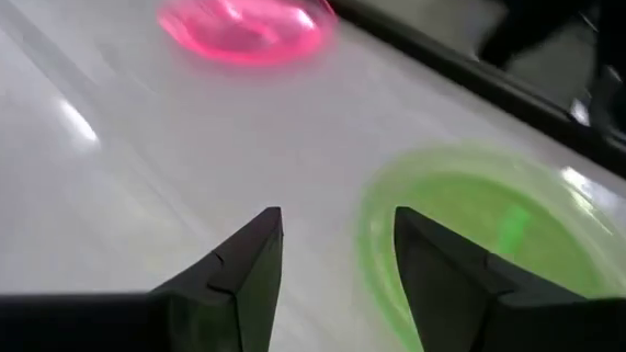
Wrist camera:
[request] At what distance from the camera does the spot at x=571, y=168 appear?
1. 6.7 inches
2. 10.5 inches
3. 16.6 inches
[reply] 2
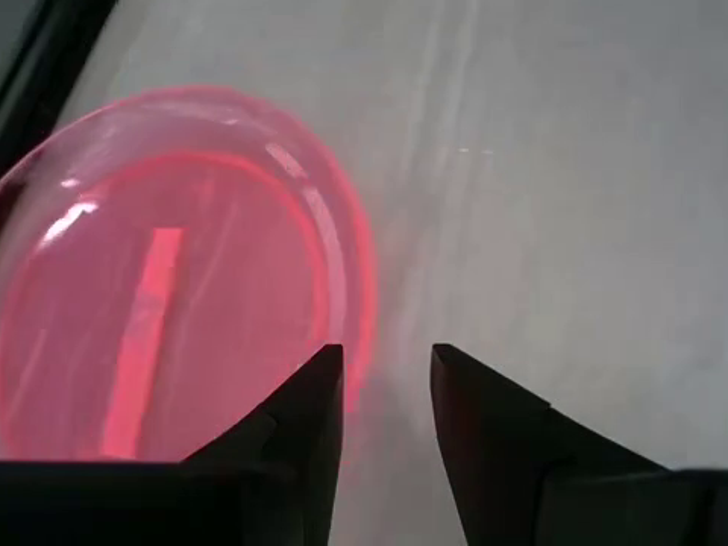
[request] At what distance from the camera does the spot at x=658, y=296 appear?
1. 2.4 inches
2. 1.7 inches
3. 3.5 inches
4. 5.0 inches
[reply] 4
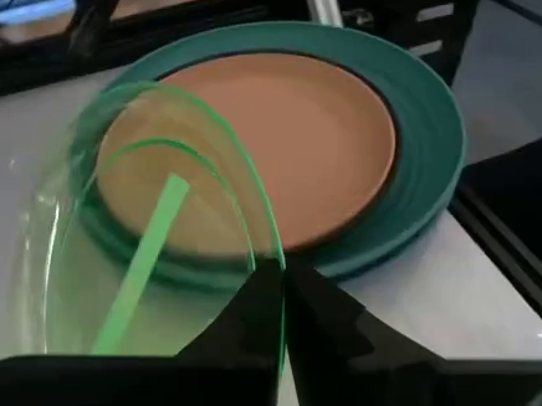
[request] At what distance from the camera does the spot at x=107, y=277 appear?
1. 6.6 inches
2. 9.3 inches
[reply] 2
